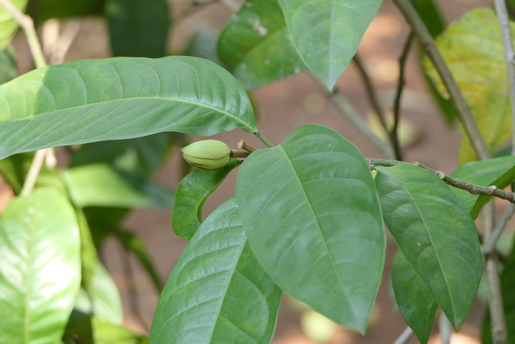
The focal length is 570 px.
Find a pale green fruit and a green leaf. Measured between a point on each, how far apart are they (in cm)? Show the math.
Pale green fruit: pixel (207, 154), depth ≈ 34.3 cm
Green leaf: pixel (315, 222), depth ≈ 28.7 cm
Offset across the image ≈ 7.0 cm
Depth offset = 34.3 - 28.7 = 5.6 cm
Distance = √(offset across the image² + depth offset²) = √(7.0² + 5.6²) = 9.0 cm
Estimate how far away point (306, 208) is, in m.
0.292
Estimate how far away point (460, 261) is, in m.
0.311
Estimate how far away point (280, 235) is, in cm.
28.6
